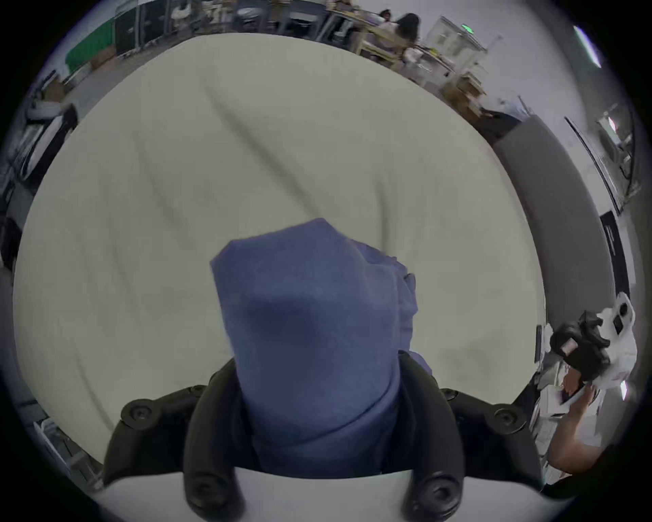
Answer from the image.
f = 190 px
From the viewpoint of this photo, the surface at <185, 207> is 181 mm away.
From the viewpoint of this photo, the surface at <410, 111> is 466 mm away.
From the viewpoint of this photo, the surface at <430, 244> is 289 mm away.
From the viewpoint of this photo, the surface at <384, 128> is 356 mm away.
From the viewpoint of this photo, the surface at <190, 218> is 181 mm away.
